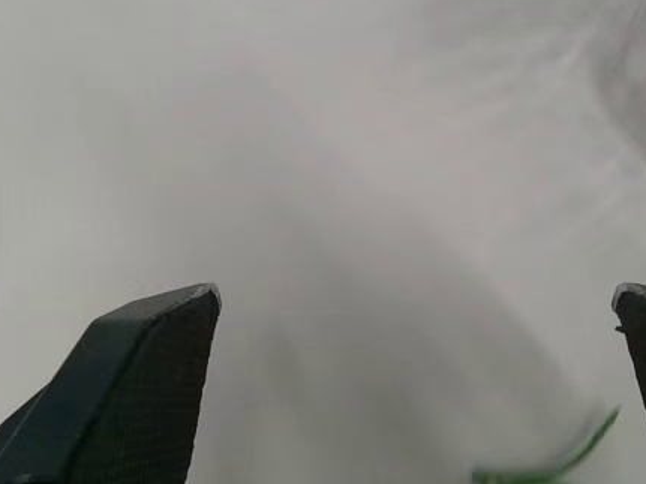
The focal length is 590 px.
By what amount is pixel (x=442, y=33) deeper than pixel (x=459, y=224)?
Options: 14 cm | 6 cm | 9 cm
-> 6 cm
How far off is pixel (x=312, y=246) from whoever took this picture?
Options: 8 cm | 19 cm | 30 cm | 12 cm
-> 19 cm
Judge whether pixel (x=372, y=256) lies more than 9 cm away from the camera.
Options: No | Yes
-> Yes
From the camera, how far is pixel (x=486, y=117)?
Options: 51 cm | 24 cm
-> 24 cm
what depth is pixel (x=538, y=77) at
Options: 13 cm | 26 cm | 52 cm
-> 26 cm
